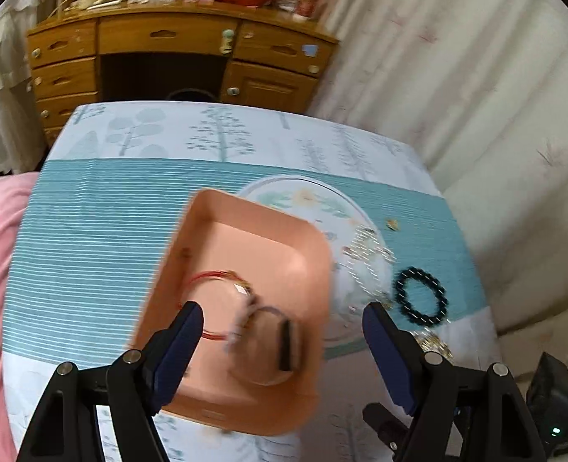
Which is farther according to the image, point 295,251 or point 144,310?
point 295,251

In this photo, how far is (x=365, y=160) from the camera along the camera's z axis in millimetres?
399

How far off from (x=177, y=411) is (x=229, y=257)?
5.62 inches

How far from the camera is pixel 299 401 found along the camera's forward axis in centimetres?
15.8

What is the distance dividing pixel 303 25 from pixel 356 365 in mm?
972

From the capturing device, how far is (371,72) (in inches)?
23.40

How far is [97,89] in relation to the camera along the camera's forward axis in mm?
653

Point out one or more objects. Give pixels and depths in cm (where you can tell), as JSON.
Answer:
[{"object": "black bracelet", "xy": [422, 297]}, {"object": "peach tray", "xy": [265, 224], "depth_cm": 23.6}, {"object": "smart watch", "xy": [284, 344], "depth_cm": 20.2}, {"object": "pearls", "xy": [369, 249], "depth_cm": 29.4}, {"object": "red cord bracelet", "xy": [207, 278]}, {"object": "wooden desk", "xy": [174, 50], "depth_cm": 63.3}]

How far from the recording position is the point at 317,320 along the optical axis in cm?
19.0

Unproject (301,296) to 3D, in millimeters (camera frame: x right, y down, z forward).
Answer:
(16, 61, 232)

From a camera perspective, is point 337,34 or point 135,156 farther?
point 337,34

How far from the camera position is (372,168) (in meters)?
0.39

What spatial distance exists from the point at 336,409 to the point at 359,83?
0.79 m

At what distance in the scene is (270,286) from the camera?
229 millimetres

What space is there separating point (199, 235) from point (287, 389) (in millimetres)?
158

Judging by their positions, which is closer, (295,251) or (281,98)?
(295,251)

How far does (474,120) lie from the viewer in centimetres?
38.2

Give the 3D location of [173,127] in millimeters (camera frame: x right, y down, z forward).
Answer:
(-147, -140, 299)
